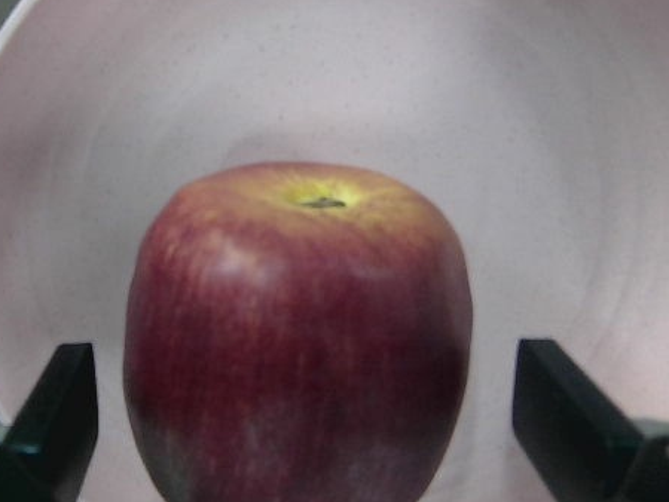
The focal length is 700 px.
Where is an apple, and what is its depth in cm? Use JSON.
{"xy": [298, 317], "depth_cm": 12.2}
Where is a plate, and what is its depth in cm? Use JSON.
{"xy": [424, 12], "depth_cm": 16.7}
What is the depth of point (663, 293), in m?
0.180
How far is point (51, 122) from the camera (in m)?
0.170
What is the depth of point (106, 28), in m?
0.162
